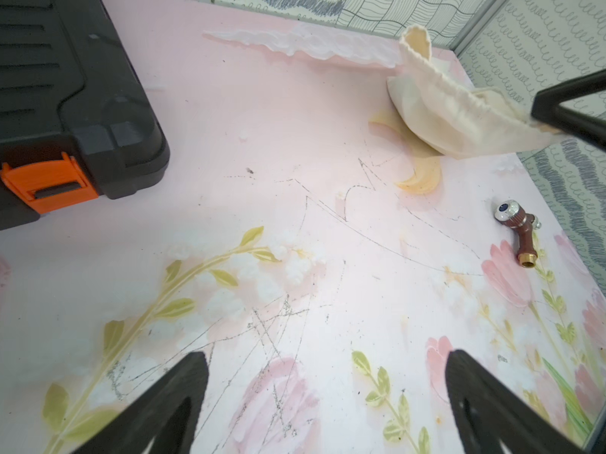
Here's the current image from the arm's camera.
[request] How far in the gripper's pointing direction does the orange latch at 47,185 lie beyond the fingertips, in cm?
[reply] 9.9 cm
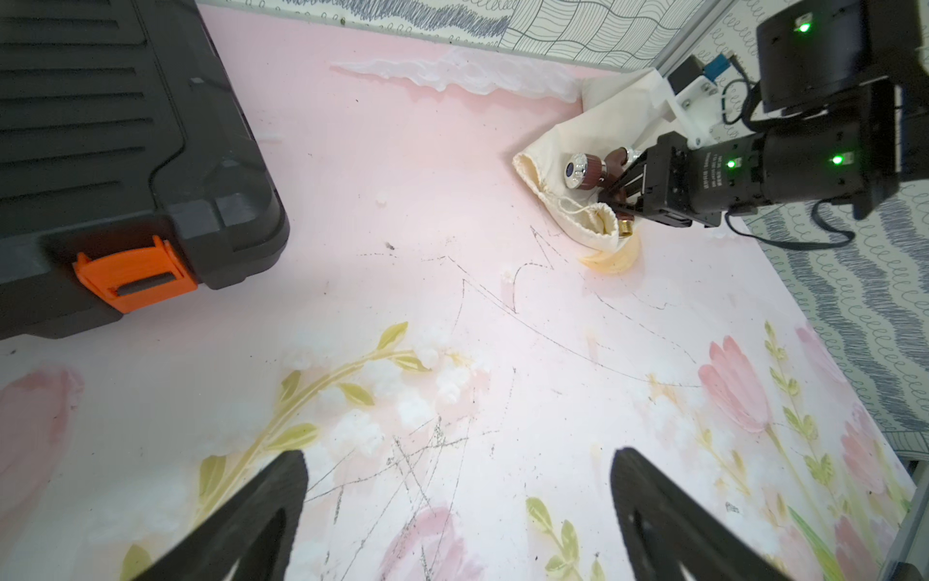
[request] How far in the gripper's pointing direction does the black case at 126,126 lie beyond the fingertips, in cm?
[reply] 12.0 cm
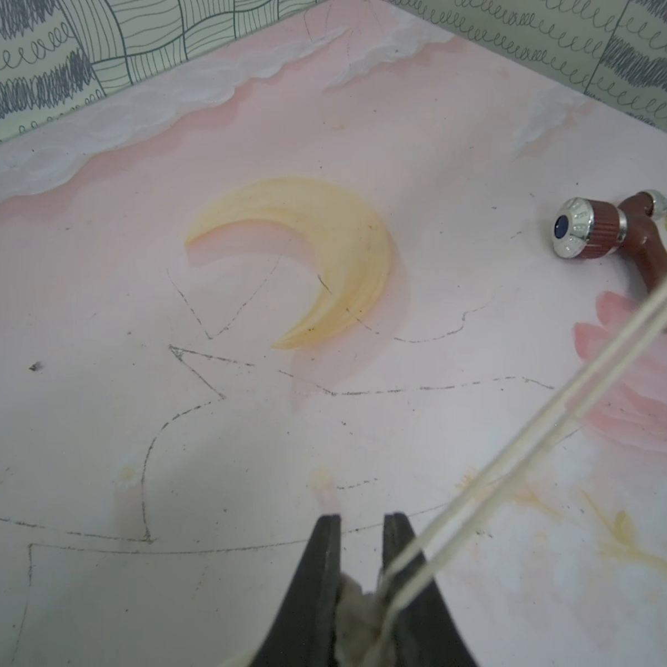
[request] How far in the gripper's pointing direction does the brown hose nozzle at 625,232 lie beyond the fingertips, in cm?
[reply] 19.4 cm
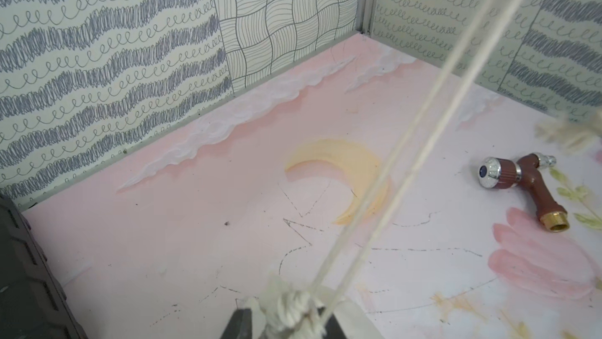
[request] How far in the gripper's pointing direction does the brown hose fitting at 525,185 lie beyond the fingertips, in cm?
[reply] 25.6 cm
